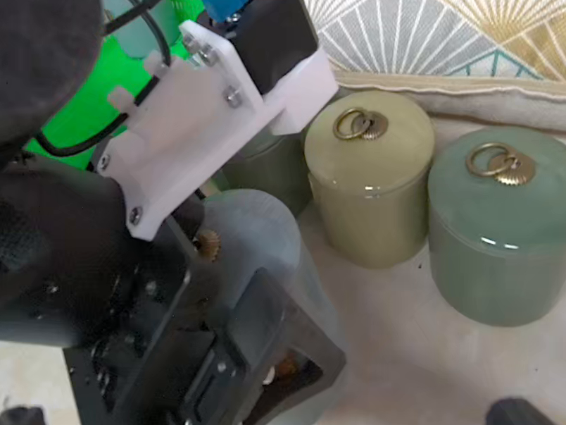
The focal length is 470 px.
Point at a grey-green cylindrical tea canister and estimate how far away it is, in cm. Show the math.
Position in the image: (512, 185)
Endpoints: (460, 312), (538, 132)
Apparent size = sqrt((538 - 460)**2 + (312 - 132)**2) = 196 px
True size ~ 10.8 cm
Depth = focal length * true size / apparent size = 470 * 10.8 / 196 = 25.9 cm
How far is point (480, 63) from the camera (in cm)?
29.2
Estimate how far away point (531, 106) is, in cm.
30.5
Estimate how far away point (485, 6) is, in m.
0.28
